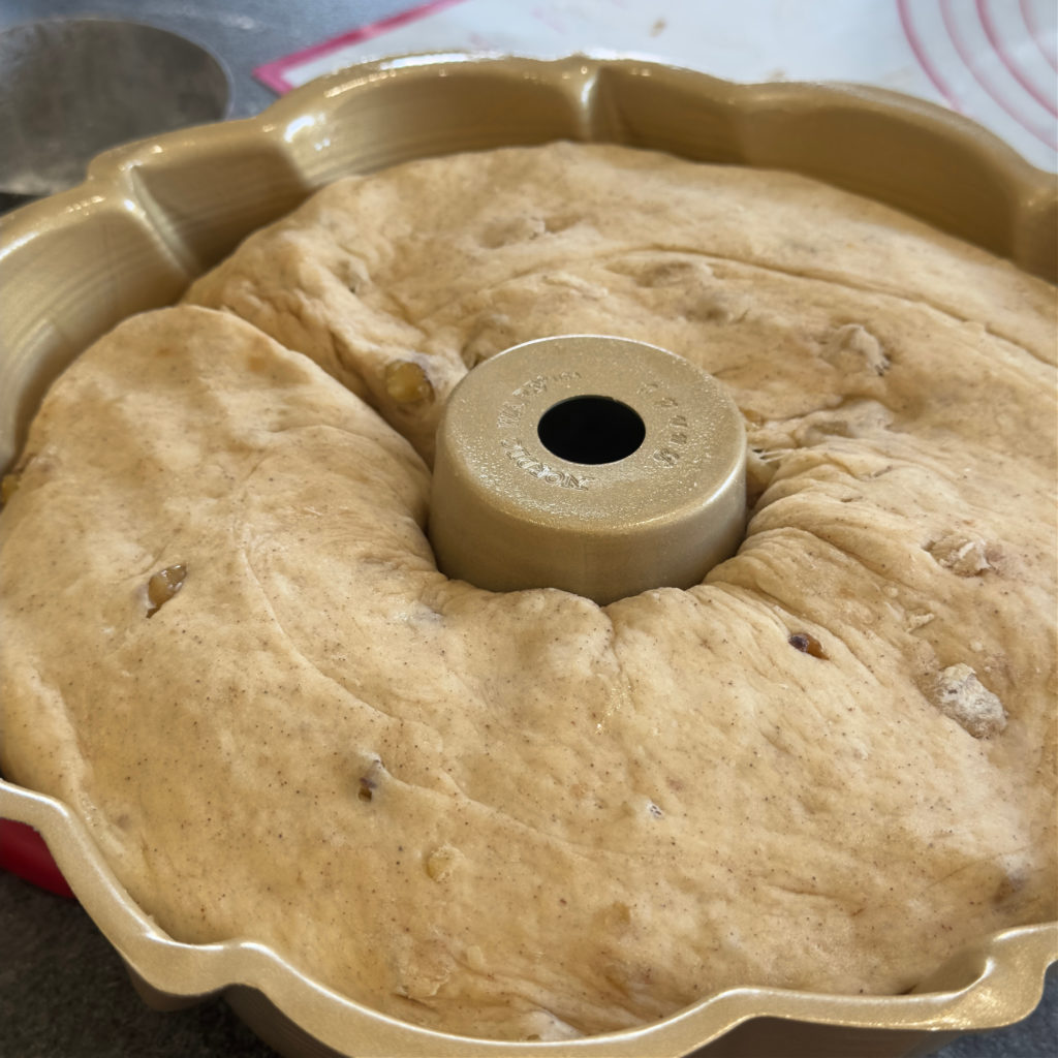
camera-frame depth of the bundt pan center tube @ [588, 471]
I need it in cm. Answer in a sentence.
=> From the look of it, the bundt pan center tube @ [588, 471] is 30.3 cm from the camera.
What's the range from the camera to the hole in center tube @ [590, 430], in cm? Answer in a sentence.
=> In this image, the depth of the hole in center tube @ [590, 430] is roughly 32.5 cm.
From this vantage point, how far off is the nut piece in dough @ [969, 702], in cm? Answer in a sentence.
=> The distance from the camera to the nut piece in dough @ [969, 702] is 28.8 cm.
